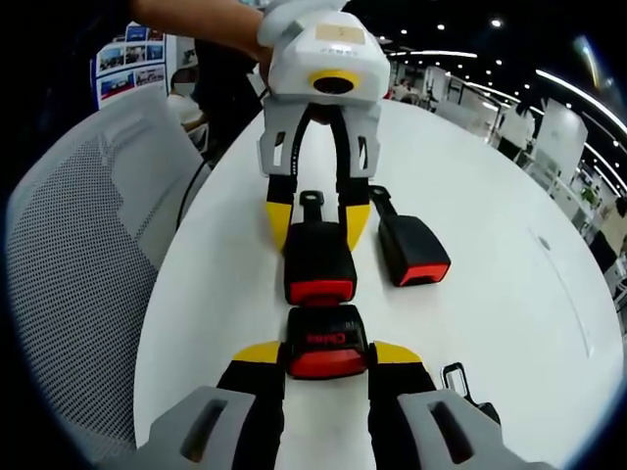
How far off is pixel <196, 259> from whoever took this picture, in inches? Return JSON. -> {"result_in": 7.1}
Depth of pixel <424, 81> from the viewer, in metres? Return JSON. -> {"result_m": 3.817}
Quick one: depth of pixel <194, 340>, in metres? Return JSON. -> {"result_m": 0.127}
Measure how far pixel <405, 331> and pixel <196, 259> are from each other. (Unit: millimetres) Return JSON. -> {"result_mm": 199}
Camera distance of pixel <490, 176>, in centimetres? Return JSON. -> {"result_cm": 39.8}
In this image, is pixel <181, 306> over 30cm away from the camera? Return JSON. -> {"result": false}
